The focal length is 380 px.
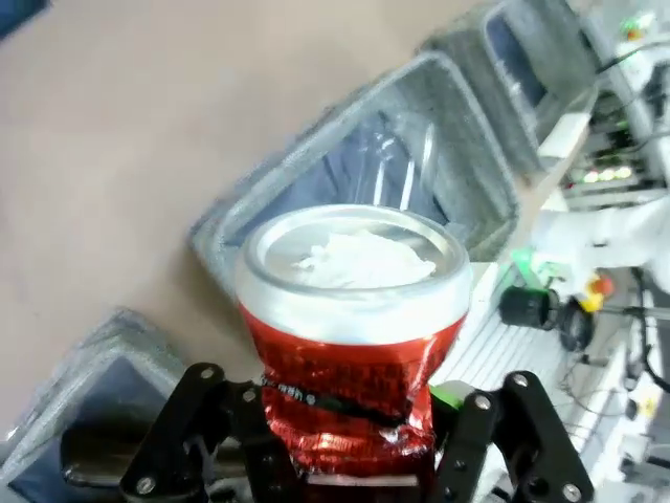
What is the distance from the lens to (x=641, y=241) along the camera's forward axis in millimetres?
455

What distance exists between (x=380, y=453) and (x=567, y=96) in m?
0.57

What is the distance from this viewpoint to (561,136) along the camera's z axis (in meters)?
0.40

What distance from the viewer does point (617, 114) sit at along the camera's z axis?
847mm

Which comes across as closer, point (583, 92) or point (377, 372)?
point (377, 372)

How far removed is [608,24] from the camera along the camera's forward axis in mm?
667

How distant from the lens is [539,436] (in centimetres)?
8.2

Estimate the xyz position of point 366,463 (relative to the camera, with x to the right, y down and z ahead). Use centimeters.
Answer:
(1.0, 5.2, 8.8)

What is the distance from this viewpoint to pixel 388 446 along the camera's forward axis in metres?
0.09

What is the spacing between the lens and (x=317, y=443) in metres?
0.09

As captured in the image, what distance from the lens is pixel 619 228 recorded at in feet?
1.61

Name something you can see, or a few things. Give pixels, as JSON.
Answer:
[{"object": "can", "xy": [351, 304]}]

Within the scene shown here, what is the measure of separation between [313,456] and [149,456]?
4.2 cm

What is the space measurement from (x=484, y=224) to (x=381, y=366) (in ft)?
1.04

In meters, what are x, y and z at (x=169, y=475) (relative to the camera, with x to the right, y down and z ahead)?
(-0.038, 0.051, 0.075)

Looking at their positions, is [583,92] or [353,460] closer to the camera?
[353,460]
